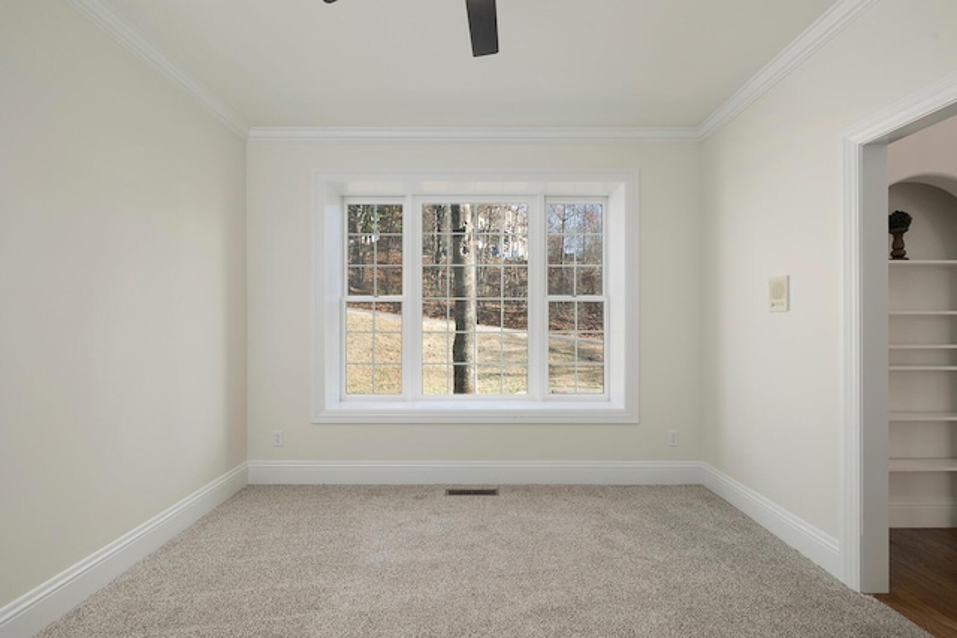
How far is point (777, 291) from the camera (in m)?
3.031
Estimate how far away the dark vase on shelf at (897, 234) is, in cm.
309.8
